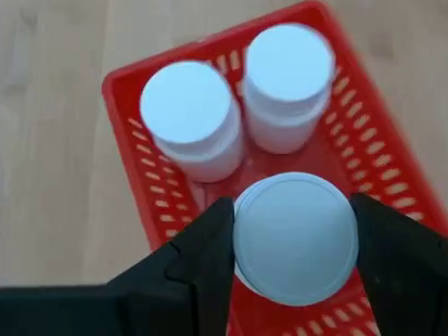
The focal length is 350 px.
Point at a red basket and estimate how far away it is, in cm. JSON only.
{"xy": [356, 153], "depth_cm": 19.6}
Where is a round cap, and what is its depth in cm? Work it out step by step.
Position in the image: (295, 225)
Endpoints: (295, 172), (295, 305)
Apparent size = 305 - 172 = 133 px
True size: about 4.0 cm
Distance = focal length * true size / apparent size = 350 * 4.0 / 133 = 10.5 cm
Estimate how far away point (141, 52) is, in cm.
24.3
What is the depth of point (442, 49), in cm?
24.3
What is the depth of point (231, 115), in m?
0.159
